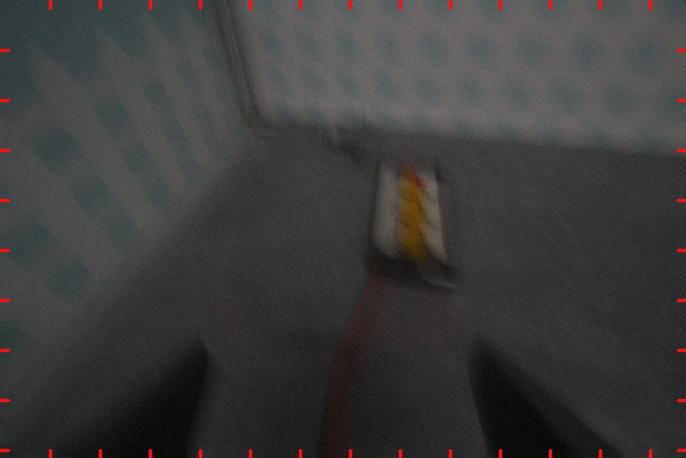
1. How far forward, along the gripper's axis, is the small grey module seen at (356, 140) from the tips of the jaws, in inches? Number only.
10.7
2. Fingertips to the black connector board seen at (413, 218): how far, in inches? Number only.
6.3
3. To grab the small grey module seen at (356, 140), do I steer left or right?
right
